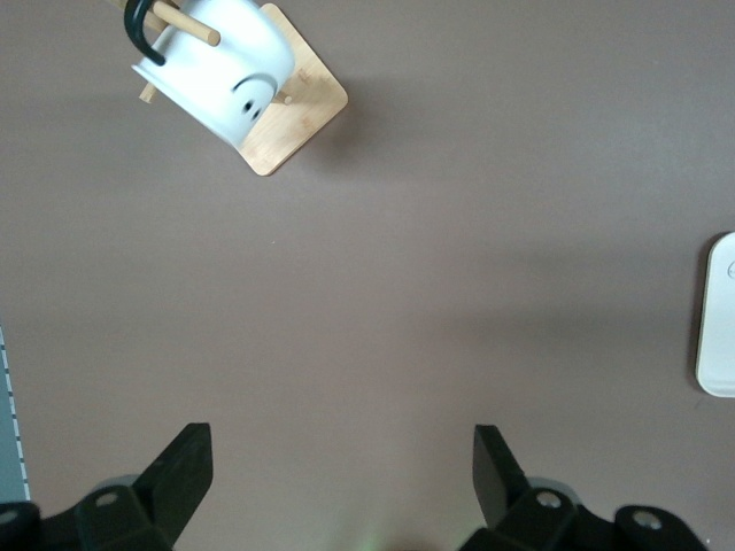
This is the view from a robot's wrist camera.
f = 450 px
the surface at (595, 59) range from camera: 21.4 in
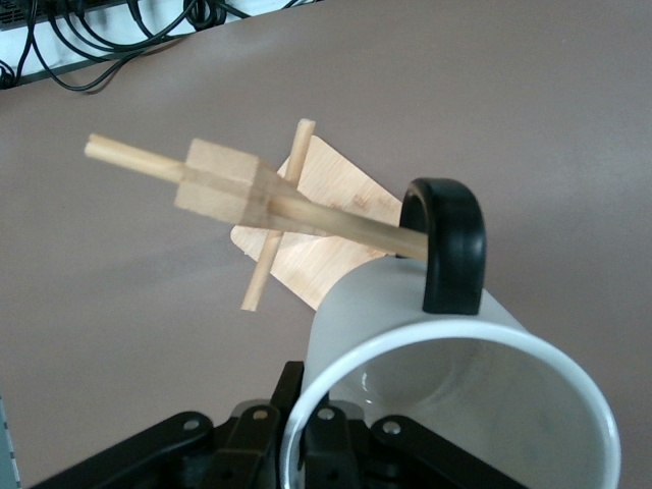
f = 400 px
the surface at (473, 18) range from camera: 18.0 in
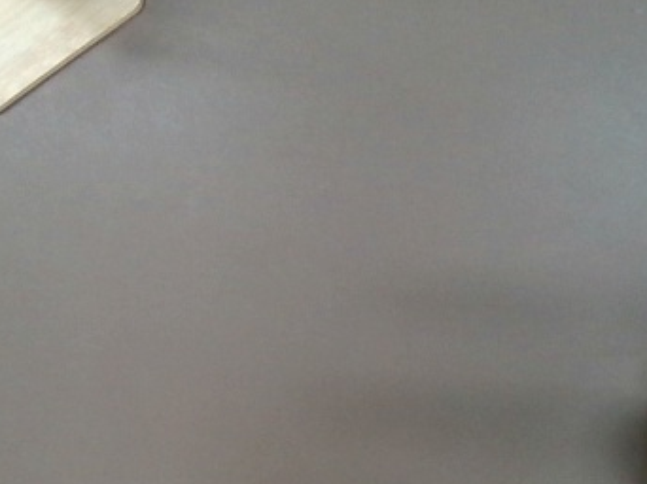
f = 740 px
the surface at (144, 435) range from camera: 23.9 in
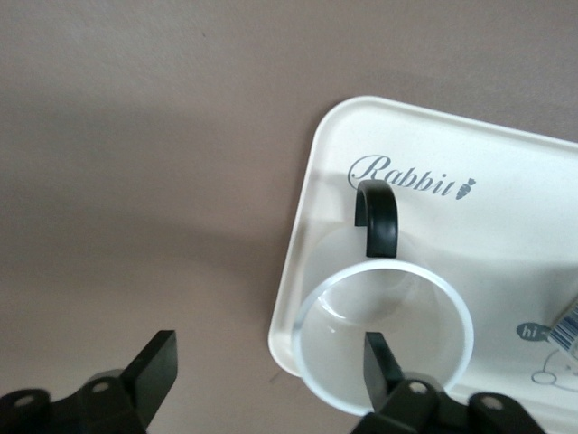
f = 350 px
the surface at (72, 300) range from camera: 11.5 in
